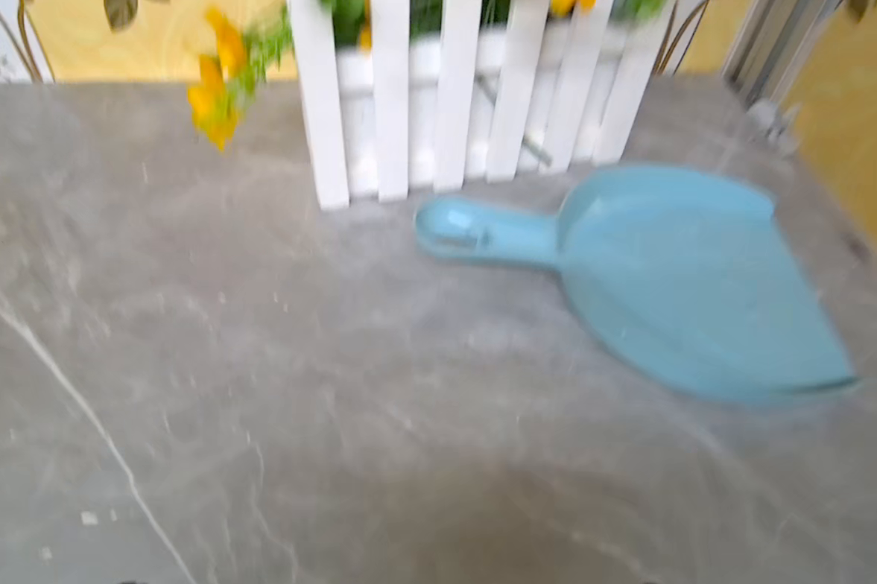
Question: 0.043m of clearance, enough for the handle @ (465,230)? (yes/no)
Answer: Yes.

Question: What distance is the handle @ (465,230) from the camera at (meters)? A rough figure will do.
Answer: 0.25m.

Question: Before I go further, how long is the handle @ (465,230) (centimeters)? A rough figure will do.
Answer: 7cm.

